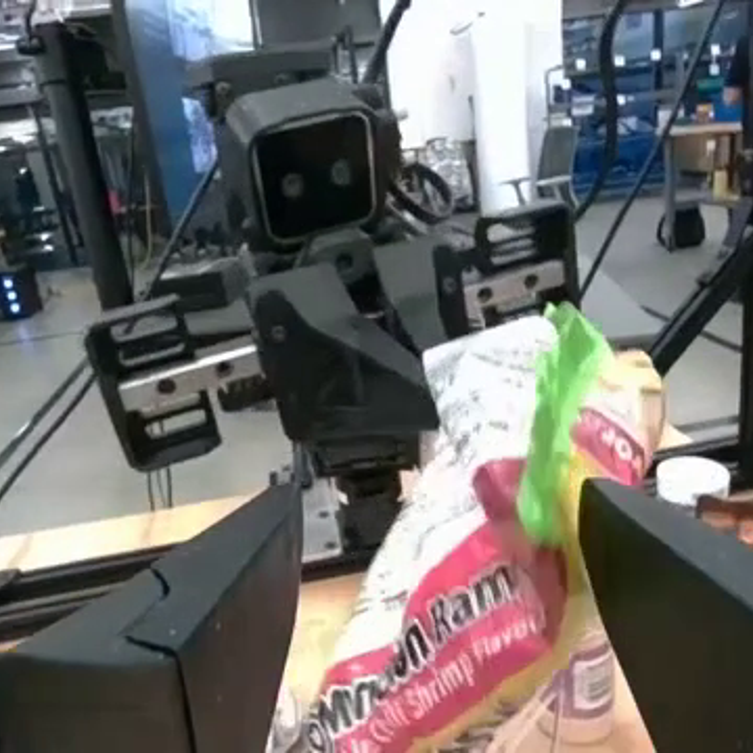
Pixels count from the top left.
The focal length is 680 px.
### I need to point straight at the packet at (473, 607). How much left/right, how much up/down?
Right 0.6 centimetres / down 1.4 centimetres

